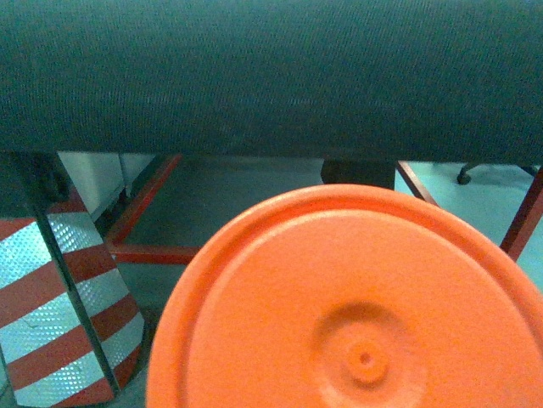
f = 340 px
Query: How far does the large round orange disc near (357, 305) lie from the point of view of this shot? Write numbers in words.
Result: eight centimetres
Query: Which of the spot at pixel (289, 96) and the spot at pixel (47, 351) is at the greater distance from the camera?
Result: the spot at pixel (47, 351)
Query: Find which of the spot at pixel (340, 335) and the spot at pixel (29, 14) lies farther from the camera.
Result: the spot at pixel (29, 14)
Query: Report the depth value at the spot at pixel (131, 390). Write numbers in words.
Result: seventy-two centimetres
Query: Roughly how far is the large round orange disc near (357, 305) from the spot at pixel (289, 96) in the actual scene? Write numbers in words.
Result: twelve centimetres
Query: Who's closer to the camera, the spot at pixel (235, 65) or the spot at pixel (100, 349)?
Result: the spot at pixel (235, 65)
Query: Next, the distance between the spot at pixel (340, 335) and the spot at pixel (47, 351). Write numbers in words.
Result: seventy-two centimetres
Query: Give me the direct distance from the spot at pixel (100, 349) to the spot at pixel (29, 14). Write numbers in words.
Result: sixty-three centimetres
